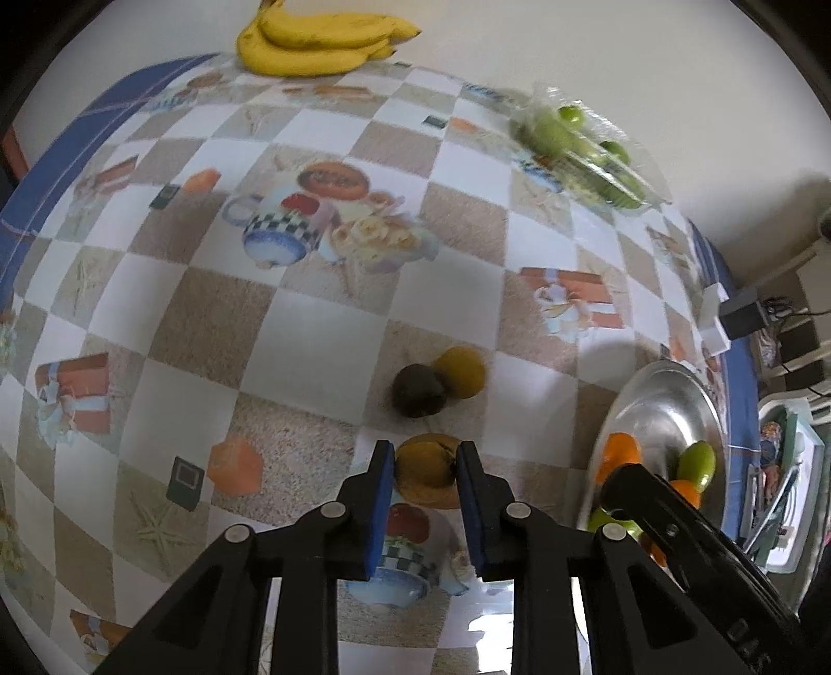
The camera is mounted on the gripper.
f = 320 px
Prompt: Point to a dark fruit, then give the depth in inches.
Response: 417,397, 5.8 in

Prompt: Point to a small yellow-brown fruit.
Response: 424,467

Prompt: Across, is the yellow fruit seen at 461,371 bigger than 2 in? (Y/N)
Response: N.

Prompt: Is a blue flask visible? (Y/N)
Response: N.

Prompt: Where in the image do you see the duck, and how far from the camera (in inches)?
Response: No duck visible.

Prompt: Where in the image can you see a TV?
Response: Not in view.

